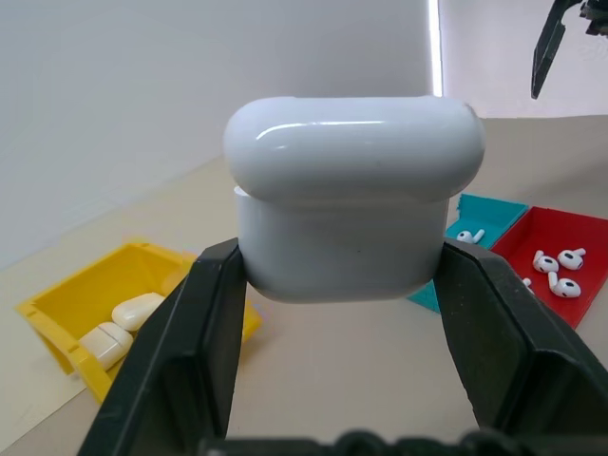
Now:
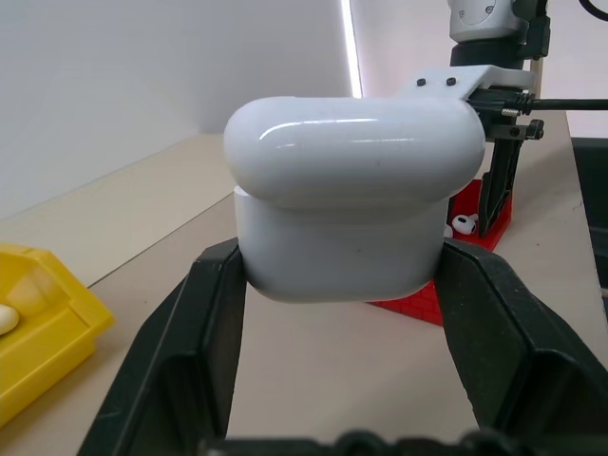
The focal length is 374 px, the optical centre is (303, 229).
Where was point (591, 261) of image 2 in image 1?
out of view
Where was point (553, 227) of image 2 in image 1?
out of view
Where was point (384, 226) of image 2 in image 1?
moved
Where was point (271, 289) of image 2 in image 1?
on the gripper
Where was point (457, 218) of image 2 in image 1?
[564, 254]
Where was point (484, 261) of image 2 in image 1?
on the gripper
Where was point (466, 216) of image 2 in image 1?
[574, 251]
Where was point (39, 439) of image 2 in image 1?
hidden
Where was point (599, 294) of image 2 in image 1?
out of view
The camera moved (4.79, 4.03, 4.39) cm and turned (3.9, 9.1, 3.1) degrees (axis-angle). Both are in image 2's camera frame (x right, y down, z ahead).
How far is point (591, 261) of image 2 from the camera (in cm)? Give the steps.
In image 1: out of view, so can't triangulate
Estimated depth ≈ 24.0 cm
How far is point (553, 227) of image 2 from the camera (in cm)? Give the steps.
In image 1: out of view, so can't triangulate
Estimated depth ≈ 28.3 cm
